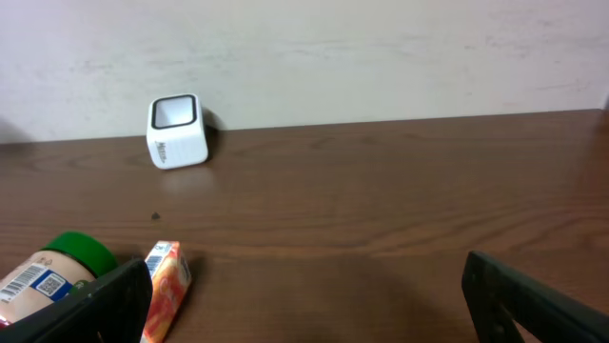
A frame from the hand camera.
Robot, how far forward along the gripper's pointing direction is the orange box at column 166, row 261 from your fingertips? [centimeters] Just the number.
12.9
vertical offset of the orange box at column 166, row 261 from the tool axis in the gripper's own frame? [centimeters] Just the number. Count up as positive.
-10.4
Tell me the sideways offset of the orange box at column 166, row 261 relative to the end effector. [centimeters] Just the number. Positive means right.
-11.4
